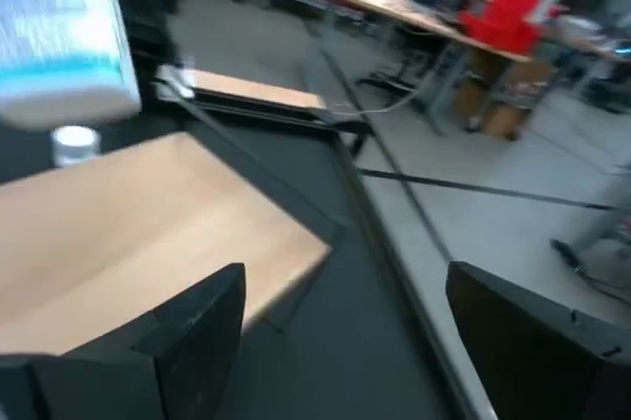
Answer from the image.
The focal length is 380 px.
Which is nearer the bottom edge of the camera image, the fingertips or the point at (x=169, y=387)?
The point at (x=169, y=387)
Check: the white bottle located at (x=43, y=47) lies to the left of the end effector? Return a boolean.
True
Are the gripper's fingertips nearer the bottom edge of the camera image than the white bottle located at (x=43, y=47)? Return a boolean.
True
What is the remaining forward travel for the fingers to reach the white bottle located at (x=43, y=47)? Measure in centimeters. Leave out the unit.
3.9
